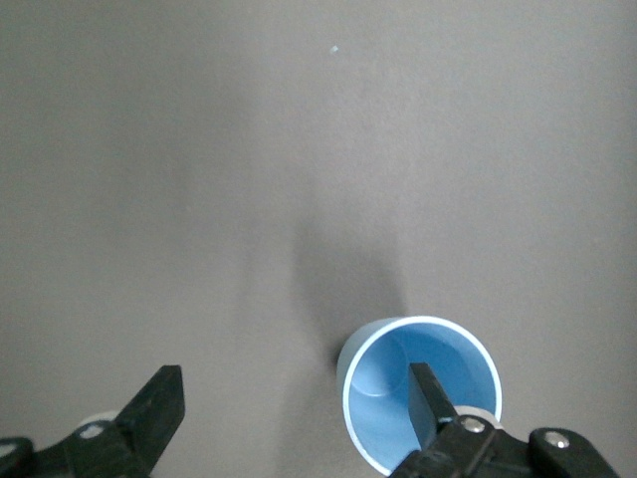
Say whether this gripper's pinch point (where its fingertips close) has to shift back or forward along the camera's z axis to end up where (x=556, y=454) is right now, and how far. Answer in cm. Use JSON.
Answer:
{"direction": "back", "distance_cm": 7.3}

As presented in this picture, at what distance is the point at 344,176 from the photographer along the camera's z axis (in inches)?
12.15

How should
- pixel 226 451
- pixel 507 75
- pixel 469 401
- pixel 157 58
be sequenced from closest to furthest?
pixel 469 401
pixel 226 451
pixel 157 58
pixel 507 75

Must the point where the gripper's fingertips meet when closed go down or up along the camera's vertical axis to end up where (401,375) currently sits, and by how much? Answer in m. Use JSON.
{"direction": "down", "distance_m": 0.037}

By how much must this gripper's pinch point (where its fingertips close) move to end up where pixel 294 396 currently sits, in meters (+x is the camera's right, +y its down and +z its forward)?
(-0.010, 0.050, 0.118)

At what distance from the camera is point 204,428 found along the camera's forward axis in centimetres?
27.4

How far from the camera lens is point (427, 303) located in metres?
0.300

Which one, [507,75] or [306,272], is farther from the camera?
[507,75]

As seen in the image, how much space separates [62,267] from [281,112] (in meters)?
0.203

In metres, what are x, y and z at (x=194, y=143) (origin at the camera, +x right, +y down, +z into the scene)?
(-0.100, -0.078, 0.302)

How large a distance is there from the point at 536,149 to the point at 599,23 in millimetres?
141

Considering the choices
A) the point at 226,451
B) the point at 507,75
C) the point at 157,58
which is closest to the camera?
the point at 226,451

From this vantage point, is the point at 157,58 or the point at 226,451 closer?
the point at 226,451

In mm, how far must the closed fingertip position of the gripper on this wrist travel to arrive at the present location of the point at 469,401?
110

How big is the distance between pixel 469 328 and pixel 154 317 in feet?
0.783

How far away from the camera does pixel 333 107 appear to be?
316 mm

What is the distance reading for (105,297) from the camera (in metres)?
0.281

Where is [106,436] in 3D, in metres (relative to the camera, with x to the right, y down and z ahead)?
(-0.058, 0.052, 0.102)

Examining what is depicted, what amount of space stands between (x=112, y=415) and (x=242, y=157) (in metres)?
0.205

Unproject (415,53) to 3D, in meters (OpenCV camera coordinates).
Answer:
(0.081, -0.163, 0.329)

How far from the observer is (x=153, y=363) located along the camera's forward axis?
27.7 cm

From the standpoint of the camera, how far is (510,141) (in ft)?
1.065

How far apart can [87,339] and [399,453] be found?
8.92 inches

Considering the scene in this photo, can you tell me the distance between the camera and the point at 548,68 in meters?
0.338

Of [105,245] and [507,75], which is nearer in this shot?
[105,245]

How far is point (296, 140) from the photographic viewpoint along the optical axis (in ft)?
1.015

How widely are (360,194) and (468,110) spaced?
0.121 metres
